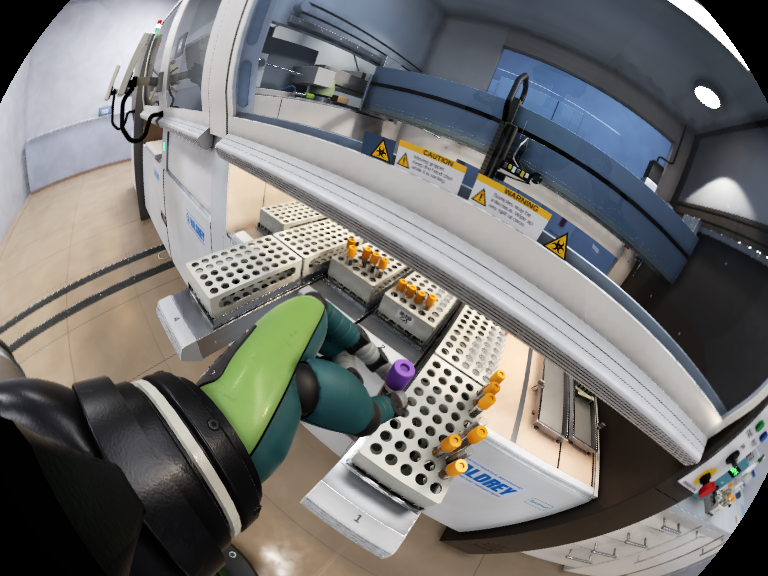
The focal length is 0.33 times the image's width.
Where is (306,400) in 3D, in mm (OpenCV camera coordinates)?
(-29, 42, 86)

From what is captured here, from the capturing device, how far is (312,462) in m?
0.890

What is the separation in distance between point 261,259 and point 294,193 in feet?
0.450

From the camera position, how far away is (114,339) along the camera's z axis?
0.849m

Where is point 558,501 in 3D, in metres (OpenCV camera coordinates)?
(0.419, 0.513, 0.360)

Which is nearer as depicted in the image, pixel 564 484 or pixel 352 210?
pixel 352 210

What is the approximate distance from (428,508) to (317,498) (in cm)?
74.4

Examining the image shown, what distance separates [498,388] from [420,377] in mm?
108

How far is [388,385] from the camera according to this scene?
0.173 metres

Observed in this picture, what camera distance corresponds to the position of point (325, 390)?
9.1 centimetres

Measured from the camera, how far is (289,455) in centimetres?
88.0

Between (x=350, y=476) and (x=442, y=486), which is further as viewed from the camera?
(x=350, y=476)

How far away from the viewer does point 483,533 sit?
1.793 ft

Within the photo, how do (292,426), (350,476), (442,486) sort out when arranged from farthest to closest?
1. (350,476)
2. (442,486)
3. (292,426)

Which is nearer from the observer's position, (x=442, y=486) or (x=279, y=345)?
(x=279, y=345)

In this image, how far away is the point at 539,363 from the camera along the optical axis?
24.81 inches

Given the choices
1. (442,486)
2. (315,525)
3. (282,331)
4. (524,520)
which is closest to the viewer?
(282,331)

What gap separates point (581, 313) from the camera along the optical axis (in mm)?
237

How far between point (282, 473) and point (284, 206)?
1.006 metres

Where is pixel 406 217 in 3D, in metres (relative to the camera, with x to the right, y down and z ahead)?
(0.028, -0.088, 0.311)

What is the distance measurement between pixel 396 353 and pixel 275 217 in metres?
0.419

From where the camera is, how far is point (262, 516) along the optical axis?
627 mm

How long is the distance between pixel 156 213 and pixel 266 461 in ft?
6.965
